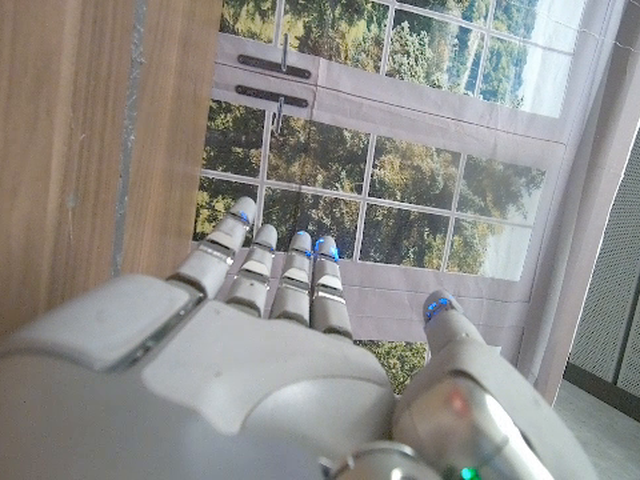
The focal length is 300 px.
In this image, which is closer: the spot at 582,380 or the spot at 560,136? Return JSON.
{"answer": "spot at 560,136"}
In this image, which is closer: the spot at 356,28 or the spot at 163,66? Return JSON.
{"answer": "spot at 163,66"}
In this image, which is closer: the spot at 454,216 or the spot at 10,104? Return JSON.
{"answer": "spot at 10,104"}
